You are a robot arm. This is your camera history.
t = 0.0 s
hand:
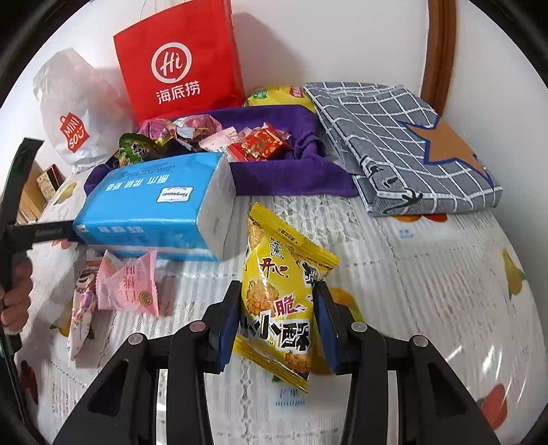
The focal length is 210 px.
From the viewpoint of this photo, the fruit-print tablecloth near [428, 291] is 13.8 cm away.
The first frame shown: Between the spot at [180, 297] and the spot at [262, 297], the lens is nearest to the spot at [262, 297].
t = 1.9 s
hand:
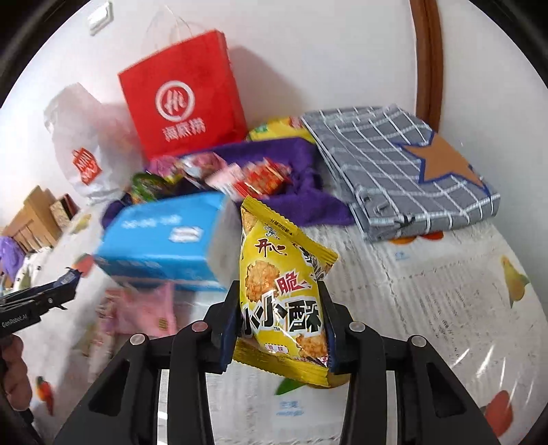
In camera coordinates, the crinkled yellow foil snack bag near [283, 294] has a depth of 8.5 cm.
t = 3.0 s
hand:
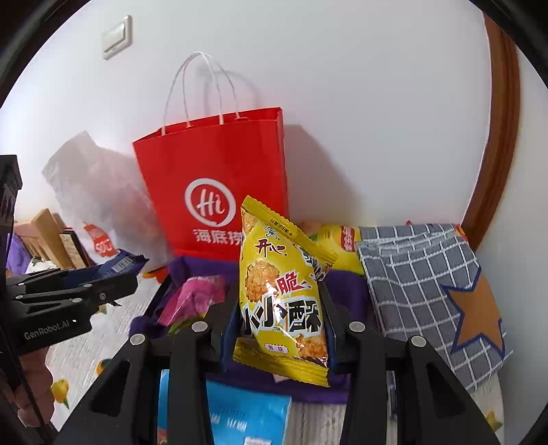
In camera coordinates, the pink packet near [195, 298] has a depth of 28.1 cm.
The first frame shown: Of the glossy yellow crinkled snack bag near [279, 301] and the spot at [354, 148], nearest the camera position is the glossy yellow crinkled snack bag near [279, 301].
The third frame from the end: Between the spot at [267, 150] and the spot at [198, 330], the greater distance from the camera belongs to the spot at [267, 150].
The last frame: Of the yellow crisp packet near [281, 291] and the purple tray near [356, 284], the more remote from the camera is the purple tray.
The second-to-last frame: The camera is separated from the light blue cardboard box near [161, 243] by 16.0 cm.
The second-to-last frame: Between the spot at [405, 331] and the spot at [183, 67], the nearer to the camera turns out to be the spot at [405, 331].
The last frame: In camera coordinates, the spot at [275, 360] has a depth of 7.9 cm.
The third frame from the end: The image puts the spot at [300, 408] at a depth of 9.3 cm.
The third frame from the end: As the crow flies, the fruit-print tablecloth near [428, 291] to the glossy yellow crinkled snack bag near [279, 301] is 13.5 cm.
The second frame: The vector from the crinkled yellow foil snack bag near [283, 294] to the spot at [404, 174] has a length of 27.0 cm.
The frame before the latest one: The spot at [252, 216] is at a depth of 10.8 cm.
